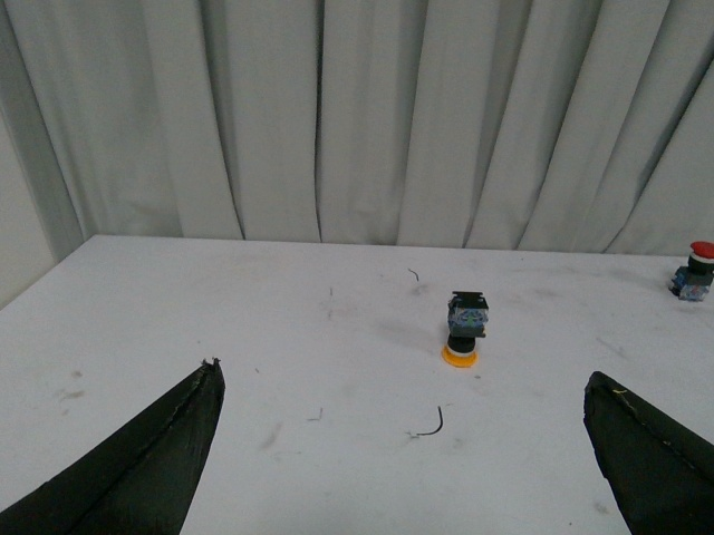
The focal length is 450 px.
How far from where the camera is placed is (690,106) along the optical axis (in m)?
0.564

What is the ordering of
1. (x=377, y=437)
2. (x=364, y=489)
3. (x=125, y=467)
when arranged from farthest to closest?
(x=377, y=437) → (x=364, y=489) → (x=125, y=467)

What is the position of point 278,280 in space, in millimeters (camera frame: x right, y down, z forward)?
(-110, 10, 614)

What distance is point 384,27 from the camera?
51.5 centimetres

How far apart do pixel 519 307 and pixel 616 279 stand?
185 millimetres

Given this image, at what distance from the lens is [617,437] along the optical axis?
88 mm

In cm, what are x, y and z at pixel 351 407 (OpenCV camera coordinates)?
(-0.6, 12.8, 42.6)

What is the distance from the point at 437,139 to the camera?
58.5cm

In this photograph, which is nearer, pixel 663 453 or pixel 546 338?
pixel 663 453

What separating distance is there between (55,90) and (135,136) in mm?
103

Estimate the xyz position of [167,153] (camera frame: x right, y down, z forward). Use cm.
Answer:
(-26.0, -16.4, 60.5)

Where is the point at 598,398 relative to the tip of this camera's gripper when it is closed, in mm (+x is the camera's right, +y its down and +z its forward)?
(43, 6, -7)

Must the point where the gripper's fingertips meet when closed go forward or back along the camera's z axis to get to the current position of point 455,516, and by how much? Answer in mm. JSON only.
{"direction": "forward", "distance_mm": 234}

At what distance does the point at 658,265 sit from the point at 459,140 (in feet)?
1.259

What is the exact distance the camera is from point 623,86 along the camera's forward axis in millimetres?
536

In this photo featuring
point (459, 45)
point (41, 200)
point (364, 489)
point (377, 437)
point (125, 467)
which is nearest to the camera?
point (125, 467)

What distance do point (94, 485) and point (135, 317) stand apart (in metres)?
0.526

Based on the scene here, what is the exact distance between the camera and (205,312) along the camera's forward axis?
54.8 cm

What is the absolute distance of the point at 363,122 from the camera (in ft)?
1.907

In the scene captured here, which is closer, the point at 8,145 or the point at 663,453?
the point at 663,453

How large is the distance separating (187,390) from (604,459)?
8.6cm

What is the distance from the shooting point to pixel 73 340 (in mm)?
497

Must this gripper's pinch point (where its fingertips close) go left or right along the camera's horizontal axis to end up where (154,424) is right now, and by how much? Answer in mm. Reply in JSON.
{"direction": "left", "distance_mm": 44}

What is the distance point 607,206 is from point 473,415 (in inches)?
16.38

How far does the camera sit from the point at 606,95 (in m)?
0.543

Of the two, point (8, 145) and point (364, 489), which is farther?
point (8, 145)

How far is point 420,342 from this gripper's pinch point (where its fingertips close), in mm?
421
